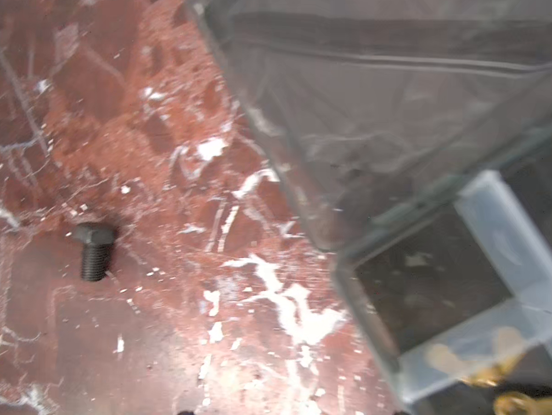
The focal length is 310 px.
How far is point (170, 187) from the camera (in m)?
0.234
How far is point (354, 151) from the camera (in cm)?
19.9
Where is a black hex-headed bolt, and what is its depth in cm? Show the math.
Position in the image: (94, 233)
Endpoints: (94, 222), (94, 281)
Size in the image = 281 - 222 = 59 px
True size ~ 4.2 cm
Depth = focal length * true size / size in the image = 310 * 4.2 / 59 = 22.1 cm
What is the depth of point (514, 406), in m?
0.168
